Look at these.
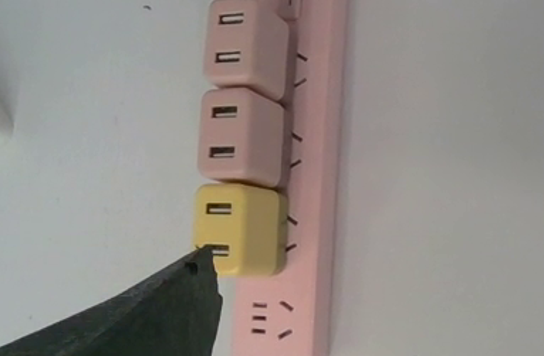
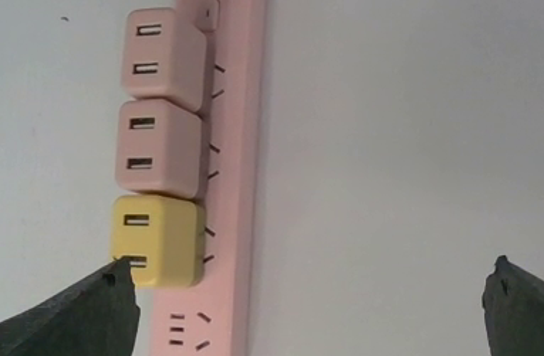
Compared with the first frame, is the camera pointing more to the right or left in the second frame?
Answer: right
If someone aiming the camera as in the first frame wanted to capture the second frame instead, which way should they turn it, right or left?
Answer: right
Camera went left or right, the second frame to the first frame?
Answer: left
